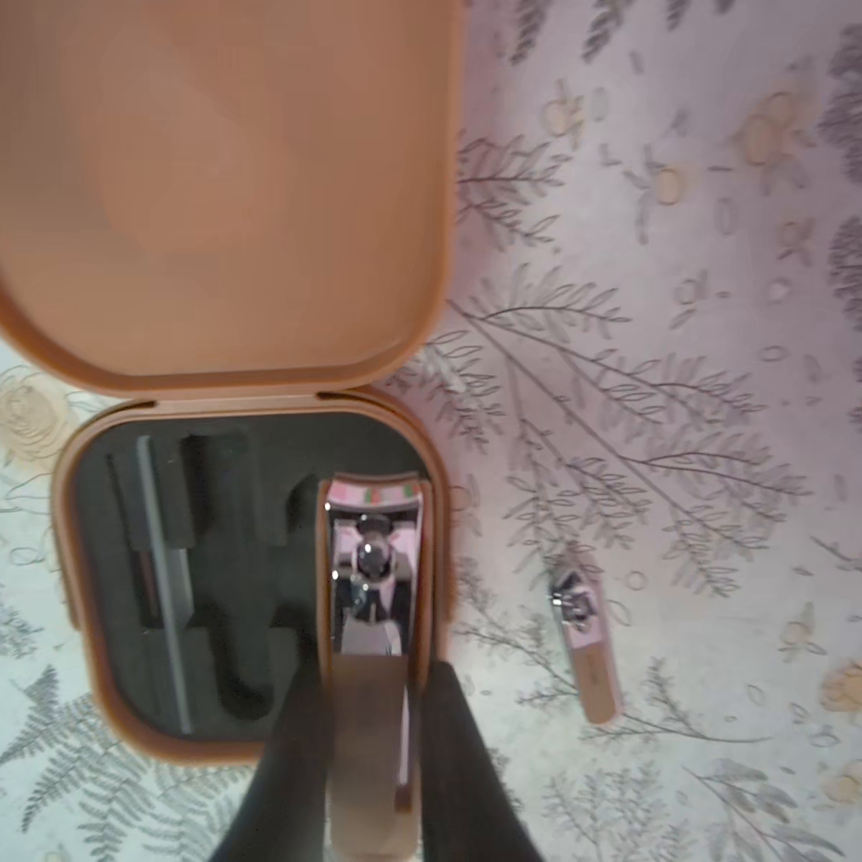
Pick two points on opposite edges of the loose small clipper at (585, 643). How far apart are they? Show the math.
Real size ≈ 5.4 cm
Endpoints: (570, 566), (602, 724)
Size in the image = √((602 − 570)² + (724 − 566)²) = 161 px
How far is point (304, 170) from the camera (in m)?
0.103
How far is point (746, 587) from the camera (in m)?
0.154
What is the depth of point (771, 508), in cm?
14.7
